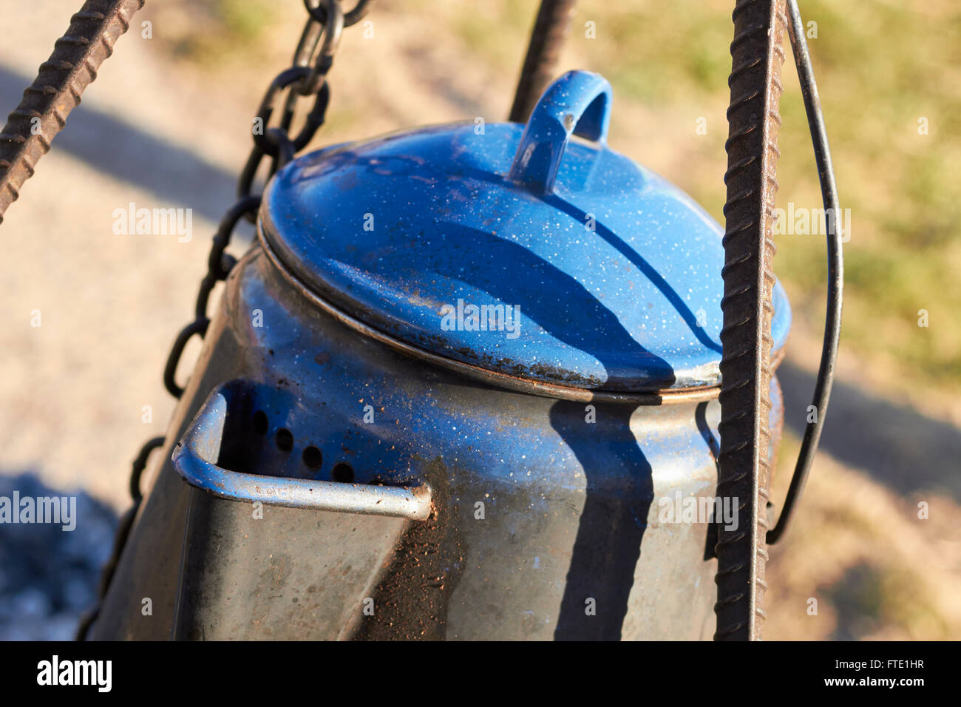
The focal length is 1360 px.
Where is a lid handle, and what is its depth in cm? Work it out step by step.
Position in the image: (558, 125)
Edge pixels: (519, 183), (599, 75)
Size in the image = sqrt((599 - 519)^2 + (183 - 75)^2) = 134 px
Physical size ≈ 4.2 cm
Depth = focal length * physical size / size in the image = 1360 * 4.2 / 134 = 42.6 cm
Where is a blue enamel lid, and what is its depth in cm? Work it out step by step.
Position in the image: (514, 248)
Edge pixels: (268, 191), (787, 310)
Size in the image = sqrt((787 - 268)^2 + (310 - 191)^2) = 532 px
Physical size ≈ 16.3 cm
Depth = focal length * physical size / size in the image = 1360 * 16.3 / 532 = 41.7 cm
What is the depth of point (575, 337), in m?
0.397
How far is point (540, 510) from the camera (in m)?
0.399
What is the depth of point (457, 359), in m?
0.392
